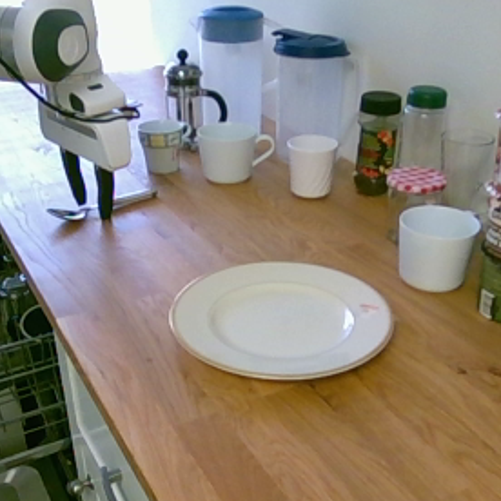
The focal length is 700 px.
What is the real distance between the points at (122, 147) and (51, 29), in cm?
18.3
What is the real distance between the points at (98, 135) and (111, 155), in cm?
3.2
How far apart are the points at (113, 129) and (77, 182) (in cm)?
17.8
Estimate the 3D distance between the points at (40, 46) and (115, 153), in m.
0.176
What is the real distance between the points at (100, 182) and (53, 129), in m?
0.123
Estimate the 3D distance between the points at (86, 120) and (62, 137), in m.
0.113
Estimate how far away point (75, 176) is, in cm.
110.9
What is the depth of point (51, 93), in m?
0.973
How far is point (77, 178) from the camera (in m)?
1.112
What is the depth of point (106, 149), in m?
0.967
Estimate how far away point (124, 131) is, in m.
0.976
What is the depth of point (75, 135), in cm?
102.5
